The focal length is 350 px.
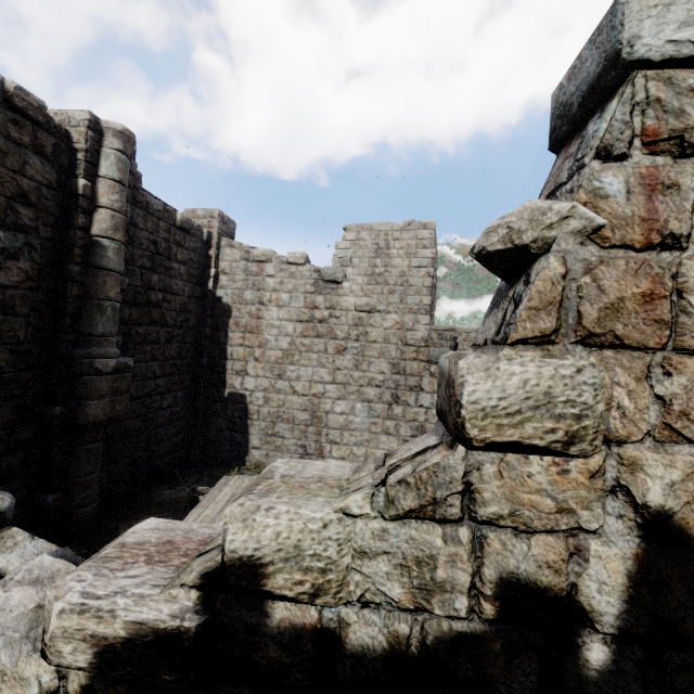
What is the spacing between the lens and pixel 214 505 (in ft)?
22.5

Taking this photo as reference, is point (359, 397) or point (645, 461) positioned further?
point (359, 397)

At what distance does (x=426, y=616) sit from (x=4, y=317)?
24.5 feet

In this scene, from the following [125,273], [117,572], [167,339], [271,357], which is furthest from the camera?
[271,357]

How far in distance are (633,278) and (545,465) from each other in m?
1.02

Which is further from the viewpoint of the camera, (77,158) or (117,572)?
(77,158)

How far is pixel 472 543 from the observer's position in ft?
5.77

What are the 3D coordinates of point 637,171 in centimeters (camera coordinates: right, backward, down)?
(144, -172, -87)

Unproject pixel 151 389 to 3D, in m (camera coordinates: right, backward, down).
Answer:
(-5.29, -9.38, 1.16)

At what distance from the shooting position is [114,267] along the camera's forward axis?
7113mm

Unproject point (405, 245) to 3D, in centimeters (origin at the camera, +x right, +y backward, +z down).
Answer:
(262, -1568, -458)

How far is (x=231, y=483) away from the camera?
7.46 m

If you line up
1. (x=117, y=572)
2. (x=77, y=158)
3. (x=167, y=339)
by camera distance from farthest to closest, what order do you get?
(x=167, y=339)
(x=77, y=158)
(x=117, y=572)

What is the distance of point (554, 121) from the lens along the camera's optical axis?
2434mm

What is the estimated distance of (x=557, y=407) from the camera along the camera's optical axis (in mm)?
1697

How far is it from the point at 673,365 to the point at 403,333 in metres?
9.31

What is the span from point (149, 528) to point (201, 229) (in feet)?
34.5

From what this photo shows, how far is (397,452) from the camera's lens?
2.36m

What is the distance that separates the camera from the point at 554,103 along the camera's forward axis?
245 cm

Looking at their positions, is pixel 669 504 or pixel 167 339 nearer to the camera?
pixel 669 504

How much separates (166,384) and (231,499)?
4678 millimetres

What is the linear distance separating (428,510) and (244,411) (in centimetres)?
1051

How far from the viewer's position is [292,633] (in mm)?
1835
